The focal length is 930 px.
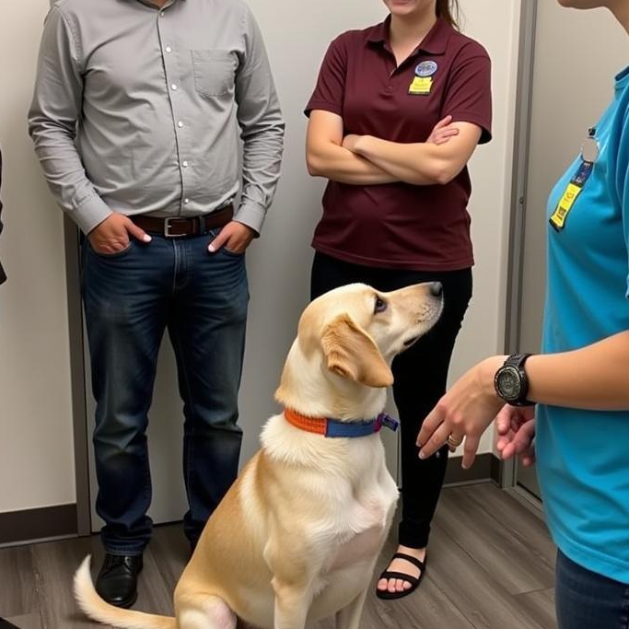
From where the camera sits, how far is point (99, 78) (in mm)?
2621

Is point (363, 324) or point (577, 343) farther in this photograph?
point (363, 324)

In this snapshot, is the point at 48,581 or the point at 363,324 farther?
the point at 48,581

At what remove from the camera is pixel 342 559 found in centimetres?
210

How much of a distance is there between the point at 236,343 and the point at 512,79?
4.63 ft

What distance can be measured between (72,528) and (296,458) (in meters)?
1.45

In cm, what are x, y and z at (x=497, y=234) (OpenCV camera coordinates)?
(69, -30, 345)

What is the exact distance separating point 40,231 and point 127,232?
440 millimetres

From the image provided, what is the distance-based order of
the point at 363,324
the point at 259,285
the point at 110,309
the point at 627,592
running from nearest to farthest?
the point at 627,592 → the point at 363,324 → the point at 110,309 → the point at 259,285

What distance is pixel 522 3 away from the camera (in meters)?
3.21

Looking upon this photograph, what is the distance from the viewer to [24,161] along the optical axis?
9.44 feet

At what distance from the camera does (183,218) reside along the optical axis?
8.92ft

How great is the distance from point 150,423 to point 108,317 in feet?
1.95

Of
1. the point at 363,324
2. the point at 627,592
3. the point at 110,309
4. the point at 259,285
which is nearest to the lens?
the point at 627,592

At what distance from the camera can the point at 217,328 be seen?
285cm

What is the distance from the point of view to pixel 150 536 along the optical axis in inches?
121

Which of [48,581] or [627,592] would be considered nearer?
[627,592]

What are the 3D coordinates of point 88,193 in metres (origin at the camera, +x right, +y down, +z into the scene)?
(-0.64, -0.34, 2.62)

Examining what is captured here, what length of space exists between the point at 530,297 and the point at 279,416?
156 centimetres

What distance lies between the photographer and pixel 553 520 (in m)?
1.16

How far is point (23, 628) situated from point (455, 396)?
1.96 meters

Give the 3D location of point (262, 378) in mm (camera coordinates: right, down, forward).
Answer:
(-181, 226, 3298)

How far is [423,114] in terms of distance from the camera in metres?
2.67
